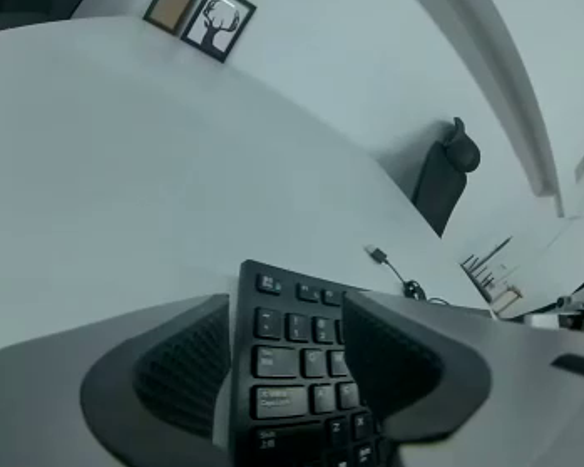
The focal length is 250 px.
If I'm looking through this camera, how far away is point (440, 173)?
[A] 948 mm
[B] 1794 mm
[A]
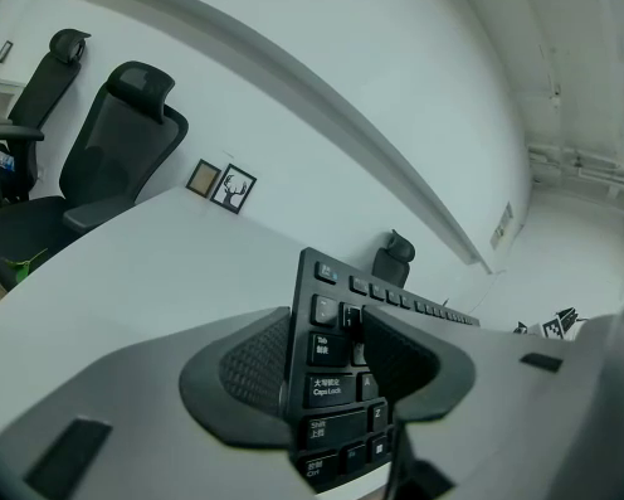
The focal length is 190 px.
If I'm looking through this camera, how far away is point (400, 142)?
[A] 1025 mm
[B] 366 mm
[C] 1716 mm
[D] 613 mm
[B]
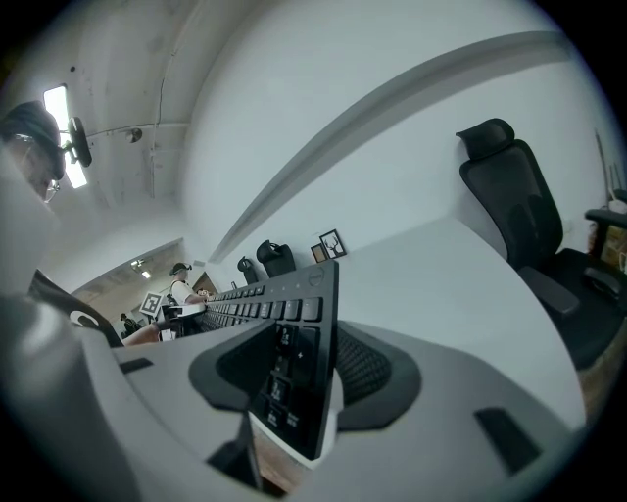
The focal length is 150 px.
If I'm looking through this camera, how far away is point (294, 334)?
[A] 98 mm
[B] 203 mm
[A]
